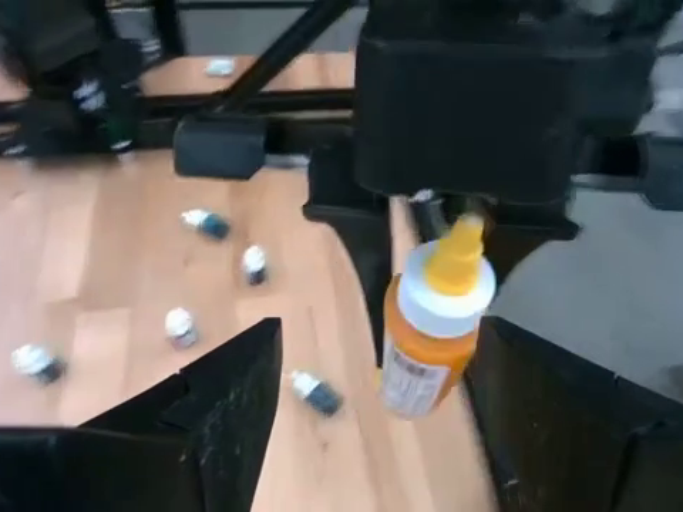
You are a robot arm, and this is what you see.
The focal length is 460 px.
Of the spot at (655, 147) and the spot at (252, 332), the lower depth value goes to the spot at (252, 332).
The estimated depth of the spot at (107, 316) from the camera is 0.420 m.
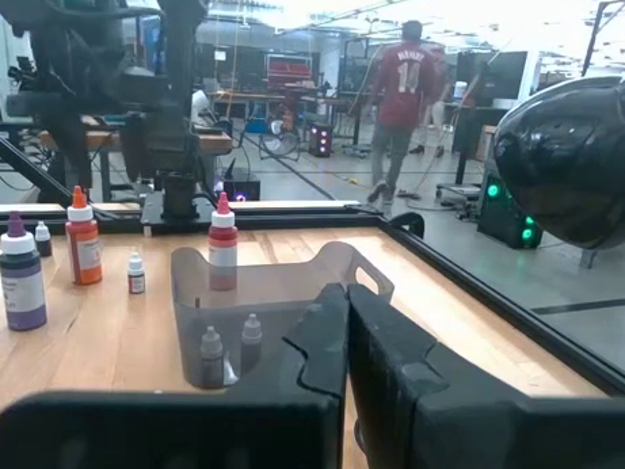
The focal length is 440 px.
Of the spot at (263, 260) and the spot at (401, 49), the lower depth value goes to the spot at (263, 260).
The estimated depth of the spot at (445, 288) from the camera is 0.614 m.
